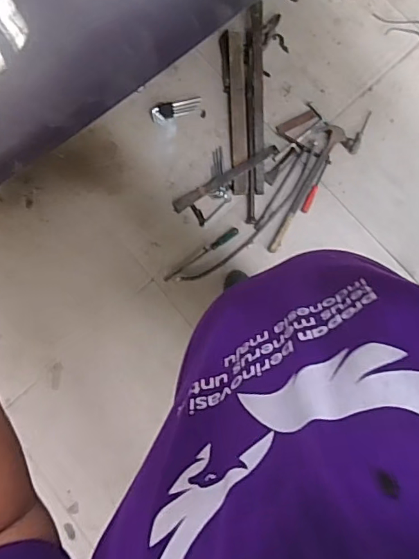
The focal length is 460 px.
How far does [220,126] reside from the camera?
139.0cm

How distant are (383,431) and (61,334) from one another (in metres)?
1.349

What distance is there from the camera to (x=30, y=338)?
147.2 cm

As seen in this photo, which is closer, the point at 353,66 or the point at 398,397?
the point at 398,397

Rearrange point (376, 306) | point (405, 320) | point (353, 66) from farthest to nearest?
point (353, 66), point (376, 306), point (405, 320)

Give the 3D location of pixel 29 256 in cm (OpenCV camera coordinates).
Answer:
(-54.6, -8.9, 147.0)

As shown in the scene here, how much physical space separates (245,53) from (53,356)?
1.099m

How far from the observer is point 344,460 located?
9.60 inches

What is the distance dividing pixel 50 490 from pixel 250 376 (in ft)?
4.368

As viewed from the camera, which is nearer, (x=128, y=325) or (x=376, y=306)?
(x=376, y=306)

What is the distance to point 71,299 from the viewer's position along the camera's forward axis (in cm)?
147.9

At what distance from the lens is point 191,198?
1.409 meters

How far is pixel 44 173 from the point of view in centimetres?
146.3

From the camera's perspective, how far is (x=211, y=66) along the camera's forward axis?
1.372 meters

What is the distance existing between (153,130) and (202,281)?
0.504m

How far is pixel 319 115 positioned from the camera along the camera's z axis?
1.343m

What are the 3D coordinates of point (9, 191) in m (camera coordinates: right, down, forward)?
(-0.615, -0.286, 1.454)

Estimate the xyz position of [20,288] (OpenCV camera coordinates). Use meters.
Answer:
(-0.561, 0.007, 1.470)

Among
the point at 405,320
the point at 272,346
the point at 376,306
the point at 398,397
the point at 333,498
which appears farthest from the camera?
the point at 272,346

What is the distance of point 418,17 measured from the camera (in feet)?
4.147

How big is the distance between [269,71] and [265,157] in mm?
285

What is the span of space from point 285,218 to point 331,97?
420mm

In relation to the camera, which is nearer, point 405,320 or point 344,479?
point 344,479
